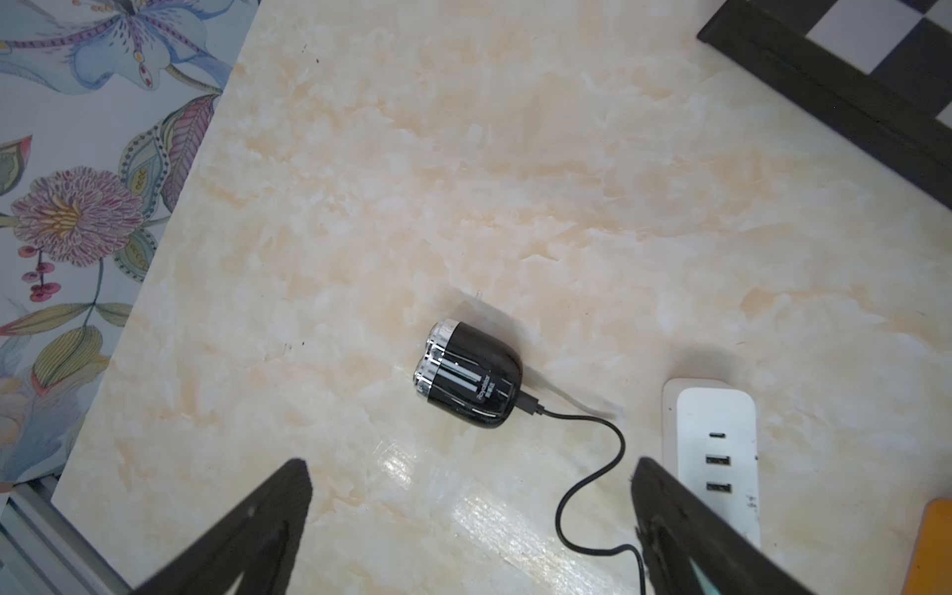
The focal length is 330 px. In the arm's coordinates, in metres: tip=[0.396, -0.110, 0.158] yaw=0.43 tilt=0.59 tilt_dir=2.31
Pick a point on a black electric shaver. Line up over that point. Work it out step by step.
Black electric shaver: at (468, 381)
Where the gripper would land: (509, 392)
Gap right in the picture ≈ -0.026 m
Gap up in the picture ≈ 0.006 m
Picture right, in the arm's axes = (cos(yaw), sin(yaw)) = (cos(0.43), sin(0.43)) = (0.909, 0.417)
Picture up, in the arm's axes = (-sin(yaw), cos(yaw)) = (-0.417, 0.909)
Move = gap right * picture right + gap up * picture up = -0.026 * (0.909, 0.417) + 0.006 * (-0.417, 0.909) = (-0.026, -0.005) m
Target = tip + move = (0.396, -0.110) + (-0.026, -0.005) = (0.370, -0.115) m
Length of the move = sqrt((-0.026)^2 + (-0.005)^2) = 0.026 m
Lined up to begin with (within 0.02 m)? 0.026 >= 0.02, so no
